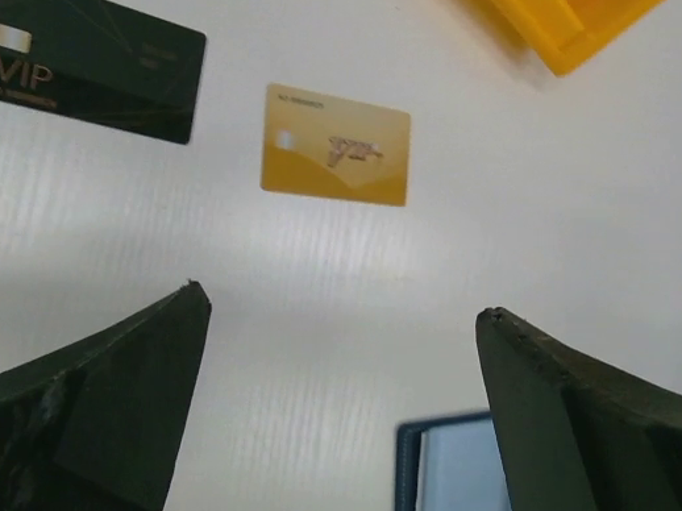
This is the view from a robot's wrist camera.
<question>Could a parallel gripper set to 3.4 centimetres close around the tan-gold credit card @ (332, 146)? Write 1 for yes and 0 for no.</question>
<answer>0</answer>
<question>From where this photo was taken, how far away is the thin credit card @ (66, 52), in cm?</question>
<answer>21.4 centimetres</answer>
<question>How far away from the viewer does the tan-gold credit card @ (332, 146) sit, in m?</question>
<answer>0.272 metres</answer>
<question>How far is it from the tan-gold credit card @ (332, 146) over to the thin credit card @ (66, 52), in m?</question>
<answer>0.126 metres</answer>
